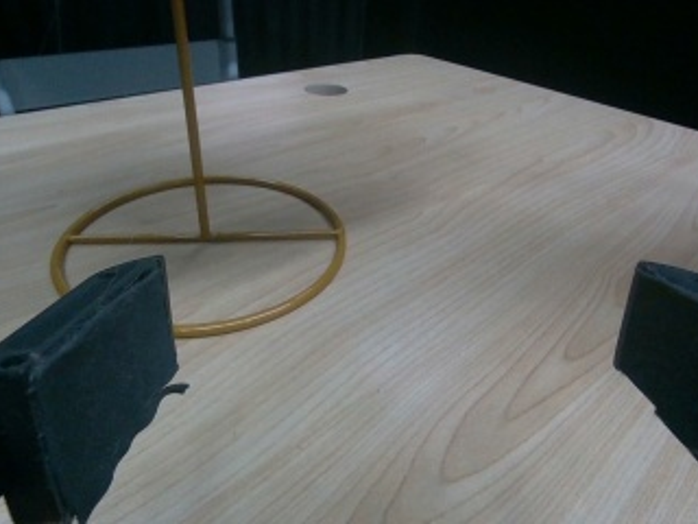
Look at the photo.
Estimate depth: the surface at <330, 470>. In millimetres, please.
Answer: Roughly 163 millimetres
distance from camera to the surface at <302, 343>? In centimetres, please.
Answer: Roughly 21.3 centimetres
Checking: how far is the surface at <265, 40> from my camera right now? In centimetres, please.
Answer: Roughly 234.3 centimetres
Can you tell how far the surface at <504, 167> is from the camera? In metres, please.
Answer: Roughly 0.390 metres
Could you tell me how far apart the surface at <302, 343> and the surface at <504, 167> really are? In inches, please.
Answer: Roughly 10.2 inches
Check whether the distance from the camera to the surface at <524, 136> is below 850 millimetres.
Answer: Yes
